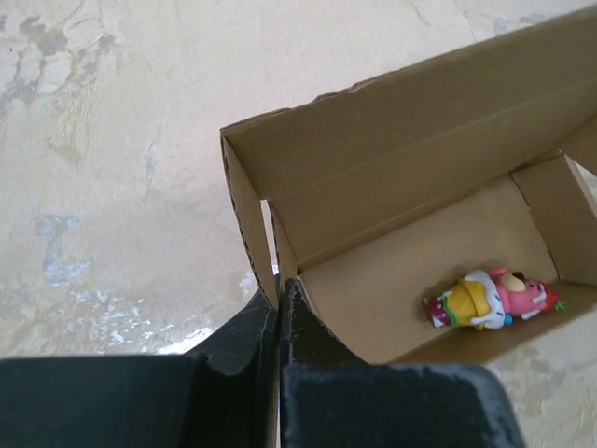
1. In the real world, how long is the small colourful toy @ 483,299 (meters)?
About 0.081 metres.
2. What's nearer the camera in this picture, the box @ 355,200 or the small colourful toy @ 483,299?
The box.
